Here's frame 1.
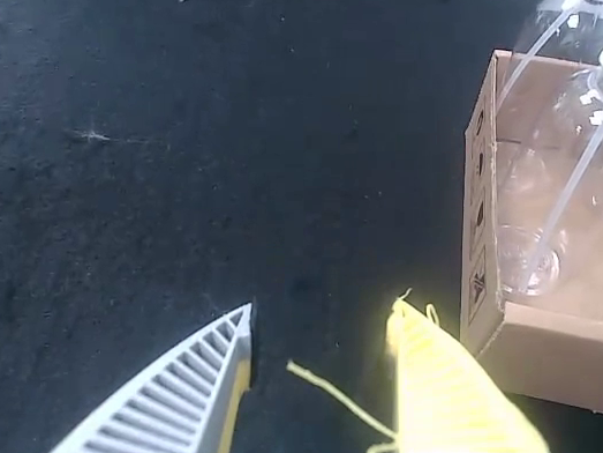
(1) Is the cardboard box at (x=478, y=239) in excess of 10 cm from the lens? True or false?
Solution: True.
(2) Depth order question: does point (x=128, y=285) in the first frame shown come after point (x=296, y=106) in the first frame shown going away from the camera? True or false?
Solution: False.
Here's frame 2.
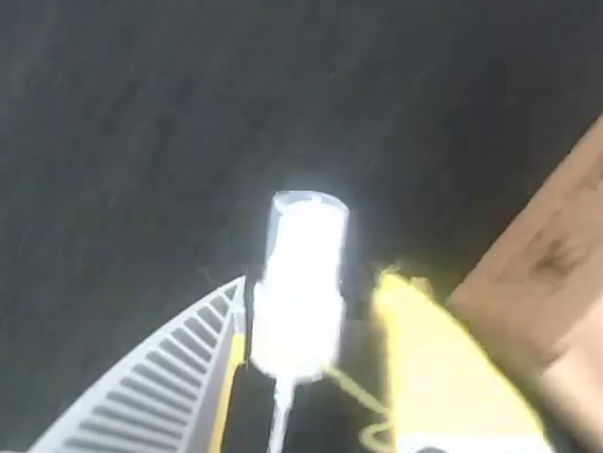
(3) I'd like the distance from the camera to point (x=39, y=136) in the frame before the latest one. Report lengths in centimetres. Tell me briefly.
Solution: Depth: 27.9 cm.
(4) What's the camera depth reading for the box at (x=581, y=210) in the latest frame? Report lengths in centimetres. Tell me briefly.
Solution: Its depth is about 14.9 cm.
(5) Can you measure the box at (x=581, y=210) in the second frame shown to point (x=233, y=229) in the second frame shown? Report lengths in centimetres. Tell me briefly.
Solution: About 10.0 cm.
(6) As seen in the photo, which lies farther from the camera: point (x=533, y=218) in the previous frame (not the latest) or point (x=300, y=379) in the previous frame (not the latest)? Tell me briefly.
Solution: I'd go with point (x=533, y=218) in the previous frame (not the latest).
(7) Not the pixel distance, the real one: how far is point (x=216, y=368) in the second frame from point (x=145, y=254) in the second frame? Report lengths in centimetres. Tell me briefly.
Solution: That's roughly 5.8 cm.
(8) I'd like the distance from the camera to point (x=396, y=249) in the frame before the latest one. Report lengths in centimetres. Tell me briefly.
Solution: That's 23.9 cm.
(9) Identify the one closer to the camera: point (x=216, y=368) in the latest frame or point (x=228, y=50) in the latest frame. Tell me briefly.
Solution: I'd say point (x=216, y=368) in the latest frame.
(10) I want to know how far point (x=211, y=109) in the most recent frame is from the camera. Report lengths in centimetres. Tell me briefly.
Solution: Approximately 15.0 cm.
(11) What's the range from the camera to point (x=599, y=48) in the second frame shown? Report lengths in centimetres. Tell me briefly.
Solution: 17.2 cm from the camera.
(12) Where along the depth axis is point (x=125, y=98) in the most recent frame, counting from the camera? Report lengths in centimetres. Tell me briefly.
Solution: It's 14.5 cm away.
